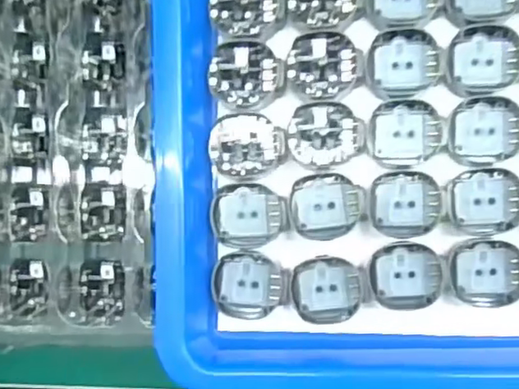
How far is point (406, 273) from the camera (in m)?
0.220
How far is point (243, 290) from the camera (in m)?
0.223
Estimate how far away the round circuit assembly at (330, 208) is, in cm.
22.4
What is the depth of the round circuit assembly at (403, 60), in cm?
22.2
